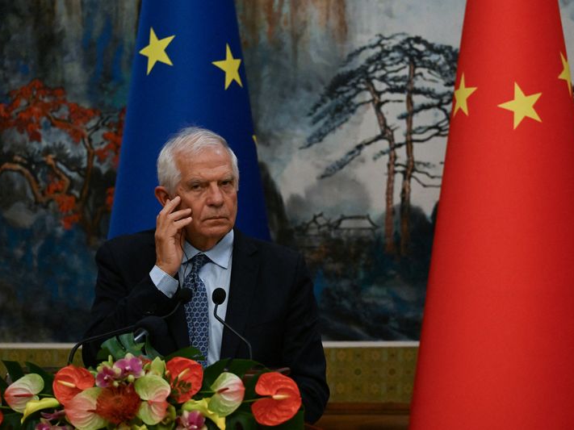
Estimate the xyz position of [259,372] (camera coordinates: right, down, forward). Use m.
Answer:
(-0.06, 0.33, 3.59)

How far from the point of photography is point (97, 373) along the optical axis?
3.31 meters

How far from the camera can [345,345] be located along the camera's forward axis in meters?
9.08

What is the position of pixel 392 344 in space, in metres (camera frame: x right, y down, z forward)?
(0.57, 0.70, 9.08)

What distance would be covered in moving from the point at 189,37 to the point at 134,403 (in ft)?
14.8

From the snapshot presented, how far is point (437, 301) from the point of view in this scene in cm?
683

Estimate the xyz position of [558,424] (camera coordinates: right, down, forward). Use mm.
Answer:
(1030, 797, 6435)

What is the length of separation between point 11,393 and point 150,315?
4.54ft

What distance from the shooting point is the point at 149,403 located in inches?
128

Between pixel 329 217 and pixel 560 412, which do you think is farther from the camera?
pixel 329 217

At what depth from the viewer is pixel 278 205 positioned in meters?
9.09

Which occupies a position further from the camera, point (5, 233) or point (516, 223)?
point (5, 233)

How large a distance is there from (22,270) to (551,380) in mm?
3687

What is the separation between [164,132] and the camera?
7562 mm

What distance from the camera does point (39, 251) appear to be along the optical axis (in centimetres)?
914

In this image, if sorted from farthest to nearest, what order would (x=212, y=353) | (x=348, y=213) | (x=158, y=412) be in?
(x=348, y=213) > (x=212, y=353) > (x=158, y=412)

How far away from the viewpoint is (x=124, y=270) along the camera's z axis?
5.39 meters

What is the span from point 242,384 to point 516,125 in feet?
11.0

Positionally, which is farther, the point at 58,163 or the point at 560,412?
the point at 58,163

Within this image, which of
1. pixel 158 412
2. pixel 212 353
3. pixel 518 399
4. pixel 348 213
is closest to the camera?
pixel 158 412

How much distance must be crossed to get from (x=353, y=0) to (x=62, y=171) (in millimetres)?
1810

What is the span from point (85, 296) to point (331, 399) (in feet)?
4.76

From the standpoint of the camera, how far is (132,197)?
298 inches
